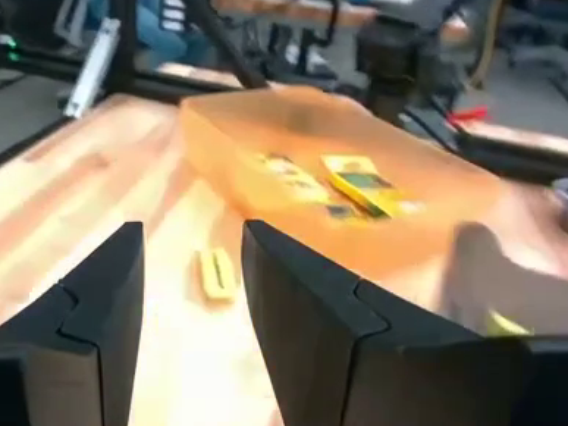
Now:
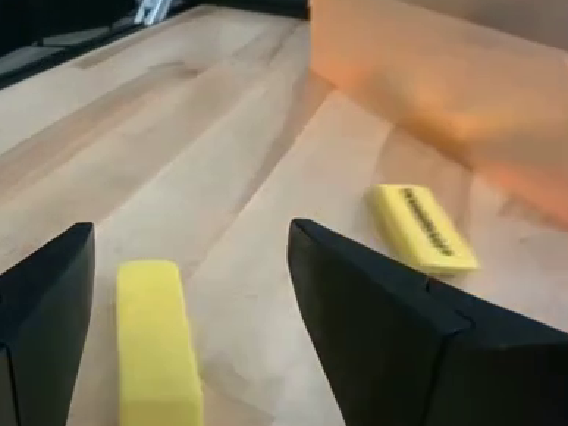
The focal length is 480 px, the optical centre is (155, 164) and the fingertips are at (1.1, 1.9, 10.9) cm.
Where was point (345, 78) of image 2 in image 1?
[204, 169]
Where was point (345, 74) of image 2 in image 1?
[204, 166]
